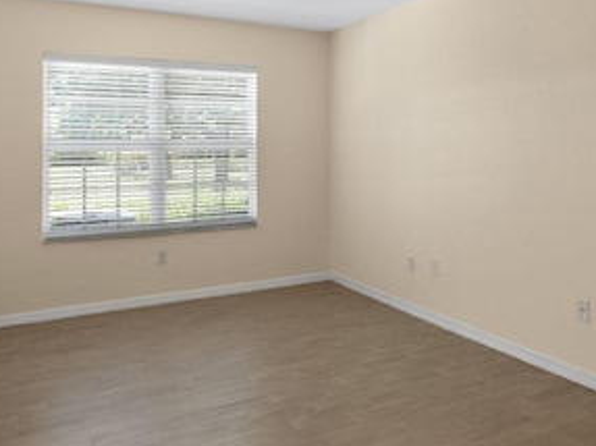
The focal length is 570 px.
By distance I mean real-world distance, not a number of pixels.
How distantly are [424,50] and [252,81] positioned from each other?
1.78 m

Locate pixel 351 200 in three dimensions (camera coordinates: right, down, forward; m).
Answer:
(0.54, -0.24, 5.42)

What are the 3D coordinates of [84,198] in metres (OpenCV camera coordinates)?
(-1.70, -0.24, 4.92)

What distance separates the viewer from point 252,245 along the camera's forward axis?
18.1ft

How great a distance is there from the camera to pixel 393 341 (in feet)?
13.4

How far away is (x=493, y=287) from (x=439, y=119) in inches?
51.2

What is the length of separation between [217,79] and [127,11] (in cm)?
94

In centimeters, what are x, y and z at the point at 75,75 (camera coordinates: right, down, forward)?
(-176, -122, 474)

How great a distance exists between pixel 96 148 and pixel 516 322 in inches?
139

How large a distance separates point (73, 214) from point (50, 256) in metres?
0.36

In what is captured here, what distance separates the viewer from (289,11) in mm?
4734

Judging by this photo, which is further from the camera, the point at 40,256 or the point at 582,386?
the point at 40,256

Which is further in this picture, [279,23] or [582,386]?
[279,23]

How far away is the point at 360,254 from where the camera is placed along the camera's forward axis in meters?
5.35

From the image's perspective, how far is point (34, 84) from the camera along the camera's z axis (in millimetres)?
4586

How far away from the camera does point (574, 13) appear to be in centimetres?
301

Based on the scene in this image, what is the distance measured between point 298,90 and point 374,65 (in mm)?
918

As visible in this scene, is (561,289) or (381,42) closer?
(561,289)

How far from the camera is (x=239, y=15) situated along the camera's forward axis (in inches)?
194

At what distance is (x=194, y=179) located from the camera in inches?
208

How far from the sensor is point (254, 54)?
5.28 meters
